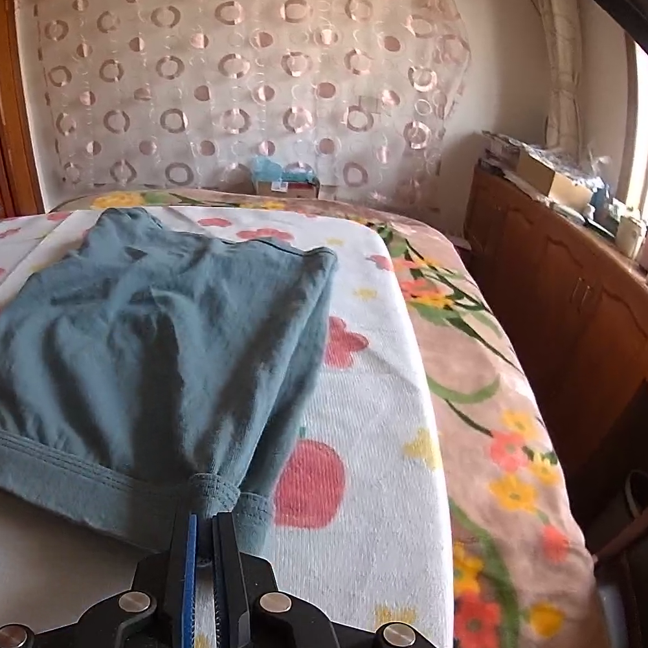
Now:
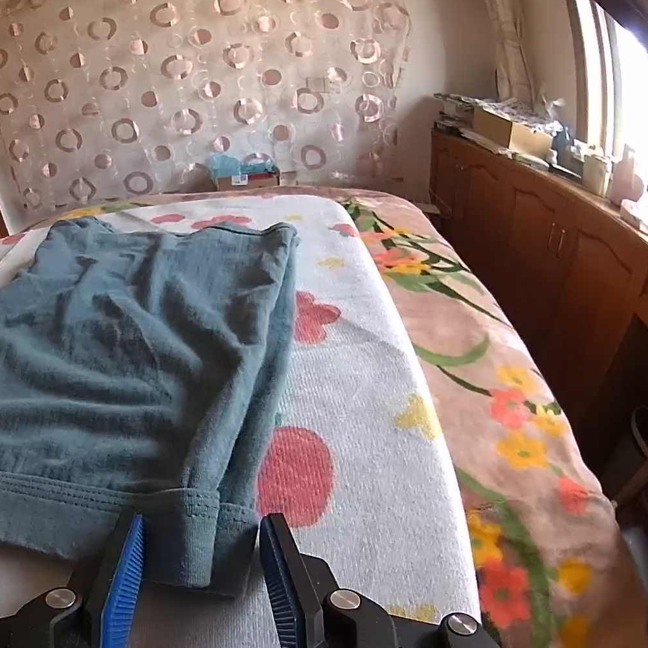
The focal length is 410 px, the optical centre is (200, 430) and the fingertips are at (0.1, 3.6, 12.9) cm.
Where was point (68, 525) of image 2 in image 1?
[100, 499]
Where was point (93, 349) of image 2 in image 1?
[131, 340]
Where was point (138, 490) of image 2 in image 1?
[170, 476]
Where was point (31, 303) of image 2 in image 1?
[78, 284]
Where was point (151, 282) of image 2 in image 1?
[195, 285]
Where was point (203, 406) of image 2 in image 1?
[232, 408]
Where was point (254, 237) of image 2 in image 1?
[297, 257]
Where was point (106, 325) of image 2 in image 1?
[145, 319]
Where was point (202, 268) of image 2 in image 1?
[245, 279]
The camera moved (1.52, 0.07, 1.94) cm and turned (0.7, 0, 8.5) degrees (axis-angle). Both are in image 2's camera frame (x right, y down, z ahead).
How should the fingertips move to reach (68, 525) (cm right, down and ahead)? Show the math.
Same point in image 1: (100, 499)
Lens distortion: too large to triangulate
Estimated depth: about 13.7 cm
Right of the camera: about -4.6 cm
Down from the camera: about 3.4 cm
From the fingertips = (right, down, depth) - fingertips = (-4.6, 3.4, 13.7) - (0.1, 3.6, 12.9) = (-4.7, -0.2, 0.8) cm
Would closing now pinch that exact spot? maybe
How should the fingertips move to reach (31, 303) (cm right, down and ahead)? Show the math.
Same point in image 1: (78, 284)
Lens distortion: too large to triangulate
Estimated depth: about 24.2 cm
Right of the camera: about -11.0 cm
Down from the camera: about -8.3 cm
From the fingertips = (right, down, depth) - fingertips = (-11.0, -8.3, 24.2) - (0.1, 3.6, 12.9) = (-11.1, -11.9, 11.3) cm
Would closing now pinch that exact spot? no
